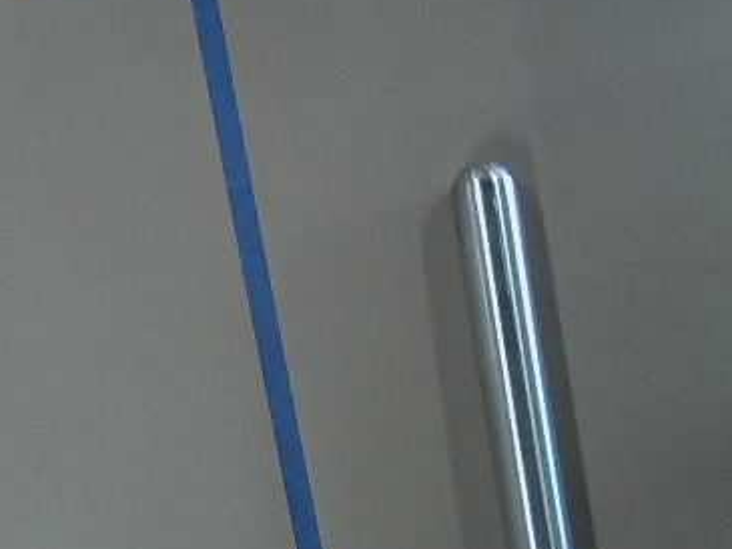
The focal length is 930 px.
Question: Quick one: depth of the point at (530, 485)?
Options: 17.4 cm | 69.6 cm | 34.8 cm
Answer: 34.8 cm

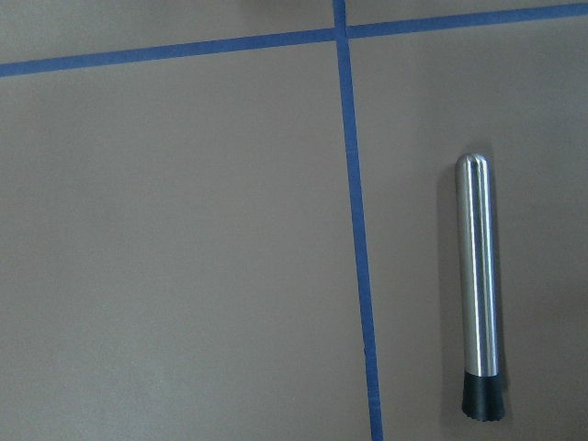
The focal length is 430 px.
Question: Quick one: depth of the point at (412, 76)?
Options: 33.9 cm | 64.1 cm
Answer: 33.9 cm

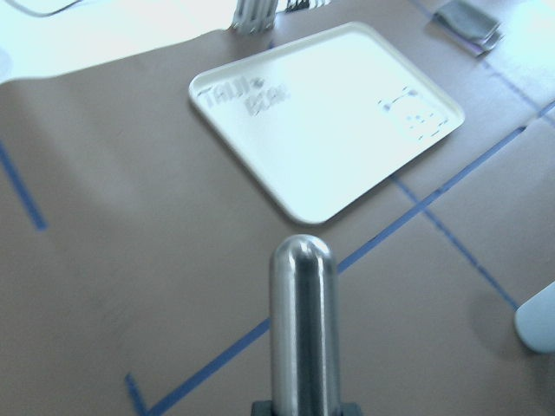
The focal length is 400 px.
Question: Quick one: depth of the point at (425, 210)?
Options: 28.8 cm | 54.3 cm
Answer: 54.3 cm

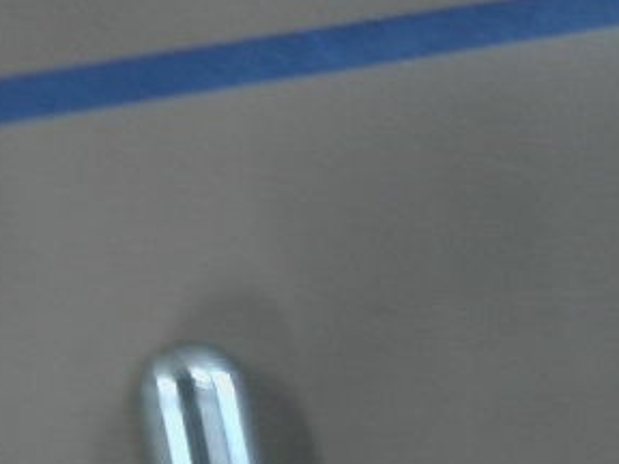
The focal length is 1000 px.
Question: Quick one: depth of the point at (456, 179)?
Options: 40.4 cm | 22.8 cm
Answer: 22.8 cm

